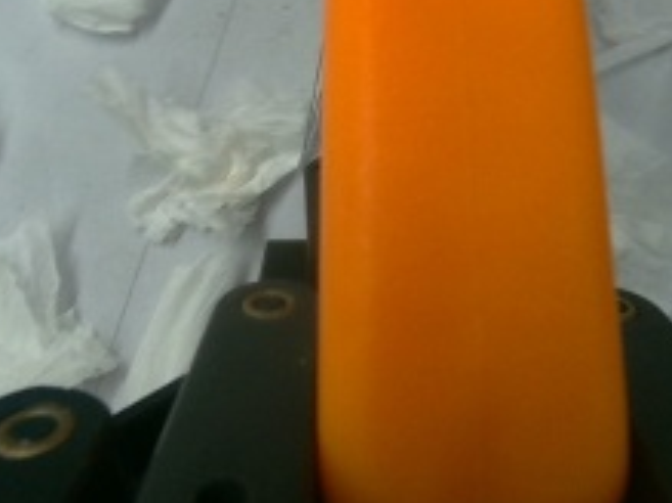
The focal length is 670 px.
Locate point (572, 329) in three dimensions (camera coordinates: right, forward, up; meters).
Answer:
(0.021, 0.060, -0.007)

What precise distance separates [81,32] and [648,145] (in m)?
0.148

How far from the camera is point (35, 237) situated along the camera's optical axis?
16.8 centimetres

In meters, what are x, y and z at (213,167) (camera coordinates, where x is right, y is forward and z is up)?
(-0.028, 0.156, 0.019)

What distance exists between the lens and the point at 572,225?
2.45 inches

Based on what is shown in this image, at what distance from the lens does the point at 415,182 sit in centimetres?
6.2

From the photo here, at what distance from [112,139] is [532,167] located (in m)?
0.136

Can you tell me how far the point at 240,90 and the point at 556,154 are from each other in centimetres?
12.0

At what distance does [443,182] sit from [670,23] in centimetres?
12.3

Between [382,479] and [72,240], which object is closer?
[382,479]

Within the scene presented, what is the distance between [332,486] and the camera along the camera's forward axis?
0.061m

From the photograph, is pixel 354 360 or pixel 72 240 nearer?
pixel 354 360

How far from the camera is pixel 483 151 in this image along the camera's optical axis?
63mm

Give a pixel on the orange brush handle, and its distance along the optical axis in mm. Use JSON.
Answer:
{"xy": [471, 237], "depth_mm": 60}

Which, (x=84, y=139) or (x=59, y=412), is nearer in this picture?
(x=59, y=412)

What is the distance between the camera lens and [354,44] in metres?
0.068

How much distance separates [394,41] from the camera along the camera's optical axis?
67 mm

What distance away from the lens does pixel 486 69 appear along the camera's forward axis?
6.6 cm
